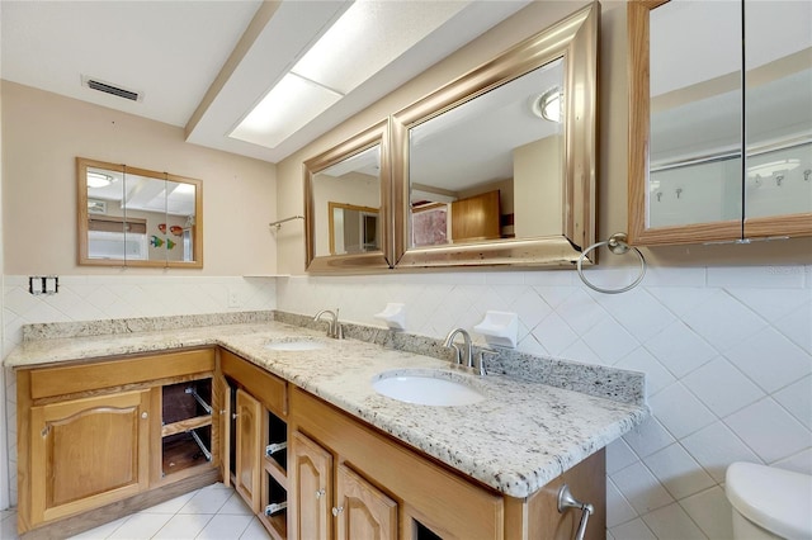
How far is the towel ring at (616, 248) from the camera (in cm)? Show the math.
Endpoints: (582, 282), (642, 252)
True size ≈ 18.6 cm
Apparent size = √((642 − 582)² + (282 − 252)²) = 67 px
Focal length ≈ 340 px
Depth = focal length × true size / apparent size = 340 × 18.6 / 67 = 94.4 cm
